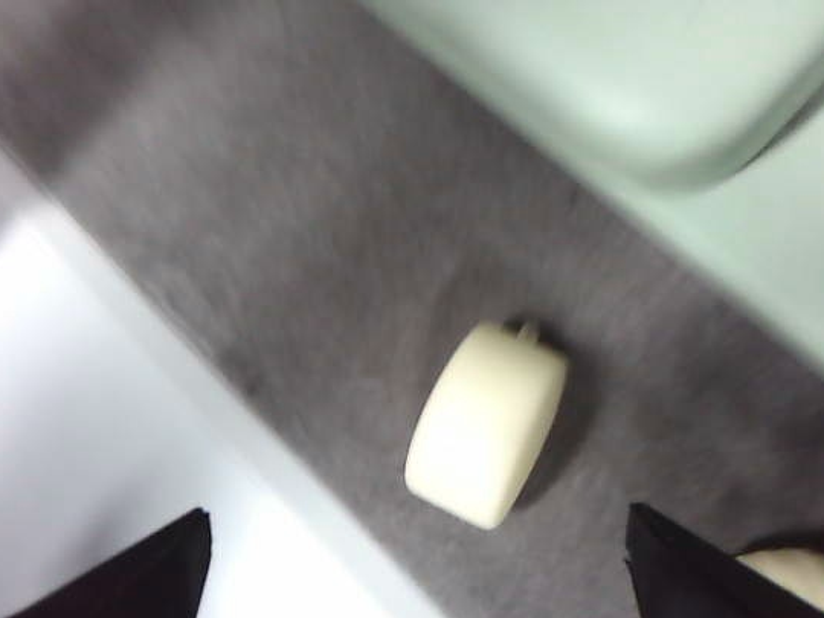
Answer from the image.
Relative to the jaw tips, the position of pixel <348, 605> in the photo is lower.
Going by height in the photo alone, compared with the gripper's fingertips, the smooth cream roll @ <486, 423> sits higher.
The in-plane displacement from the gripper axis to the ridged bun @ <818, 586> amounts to 0.110 m right and 0.054 m down.
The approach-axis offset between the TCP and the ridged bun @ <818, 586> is 0.051 m.
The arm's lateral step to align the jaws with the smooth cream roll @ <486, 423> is 0.019 m right.
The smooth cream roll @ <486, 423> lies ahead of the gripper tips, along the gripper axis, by 0.080 m.
